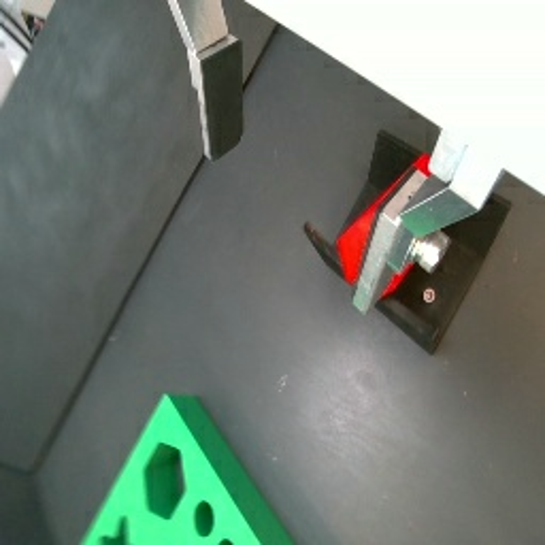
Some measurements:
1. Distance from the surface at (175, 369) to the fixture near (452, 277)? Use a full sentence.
The real-world distance between the fixture near (452, 277) and the surface at (175, 369) is approximately 30.5 cm.
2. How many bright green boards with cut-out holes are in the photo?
There is one bright green board with cut-out holes.
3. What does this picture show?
A dark grey surface is seen from above, with a green board with shaped holes, metal gripper fingers, and a red piece at a black holder below a large white shape.
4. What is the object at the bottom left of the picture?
It is a green board with shaped holes cut into it, including a hexagonal one.
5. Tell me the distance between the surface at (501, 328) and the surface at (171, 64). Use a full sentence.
The surface at (501, 328) and the surface at (171, 64) are 41.3 cm apart.
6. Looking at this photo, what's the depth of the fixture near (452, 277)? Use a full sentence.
The fixture near (452, 277) appears at a camera distance of 28.9 cm.
